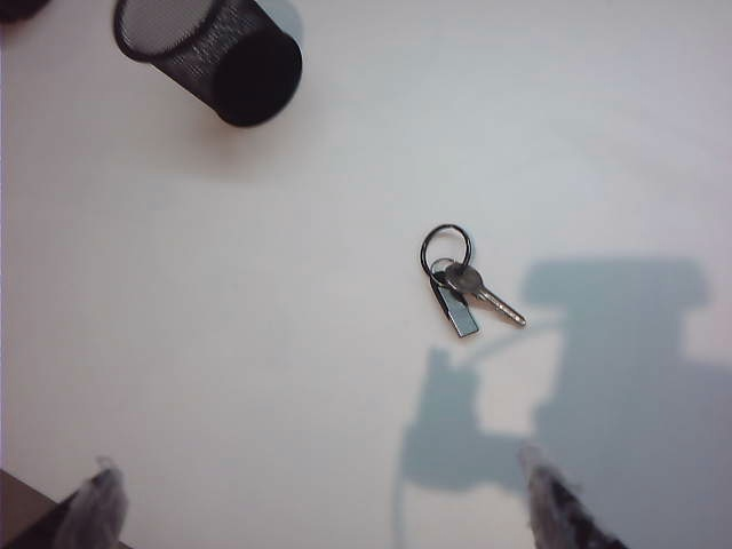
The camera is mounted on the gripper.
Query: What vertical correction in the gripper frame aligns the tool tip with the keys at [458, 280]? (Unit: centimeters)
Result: The gripper should go 8.3 cm down.
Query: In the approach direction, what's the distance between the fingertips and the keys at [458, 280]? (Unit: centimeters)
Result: Looks like 19.9 cm.
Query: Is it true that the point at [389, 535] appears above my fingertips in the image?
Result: No.
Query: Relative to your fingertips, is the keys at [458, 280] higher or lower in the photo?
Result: The keys at [458, 280] is higher in the photo.
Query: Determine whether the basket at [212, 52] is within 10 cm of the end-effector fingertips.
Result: No.
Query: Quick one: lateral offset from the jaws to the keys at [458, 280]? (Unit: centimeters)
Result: Maybe 5.6 cm right.
